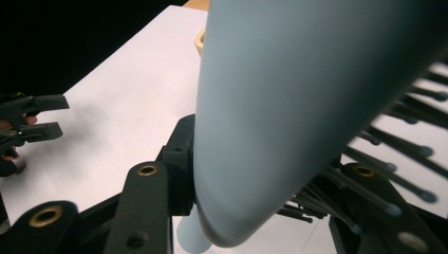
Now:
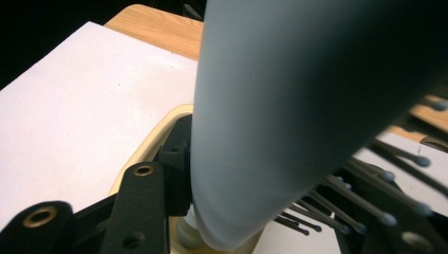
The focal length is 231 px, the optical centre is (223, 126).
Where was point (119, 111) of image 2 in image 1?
[192, 51]
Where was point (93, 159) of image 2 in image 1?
[175, 77]
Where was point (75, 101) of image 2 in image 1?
[163, 49]
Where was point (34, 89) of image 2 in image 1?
[137, 46]
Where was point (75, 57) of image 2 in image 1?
[162, 26]
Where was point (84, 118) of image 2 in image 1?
[169, 57]
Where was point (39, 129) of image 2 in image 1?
[141, 66]
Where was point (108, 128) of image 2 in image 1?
[184, 60]
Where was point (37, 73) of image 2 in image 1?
[138, 38]
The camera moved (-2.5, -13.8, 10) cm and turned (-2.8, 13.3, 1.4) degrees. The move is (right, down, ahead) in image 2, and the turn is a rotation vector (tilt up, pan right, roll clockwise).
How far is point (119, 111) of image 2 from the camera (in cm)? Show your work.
In image 1: (192, 51)
Lens distortion: small
Without the rotation = (192, 51) rotated by (2.8, -13.3, -1.4) degrees = (131, 35)
Parallax in y = 35 - 111 = -76 px
Pixels from centre = 35 - 126 = -91 px
Depth = (focal length · move down - pixels from centre · move ahead) / parallax = (231 · (-13.8) - (-91) · 10) / (-76) = (-3187.8 - (-910)) / (-76) = -2277.8 / (-76) = 30.0 cm
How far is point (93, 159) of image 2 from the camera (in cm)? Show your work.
In image 1: (175, 77)
Lens distortion: small
Without the rotation = (175, 77) rotated by (2.8, -13.3, -1.4) degrees = (113, 62)
Parallax in y = 62 - 159 = -97 px
Pixels from centre = 62 - 126 = -64 px
Depth = (focal length · move down - pixels from centre · move ahead) / parallax = (231 · (-13.8) - (-64) · 10) / (-97) = (-3187.8 - (-640)) / (-97) = -2547.8 / (-97) = 26.3 cm
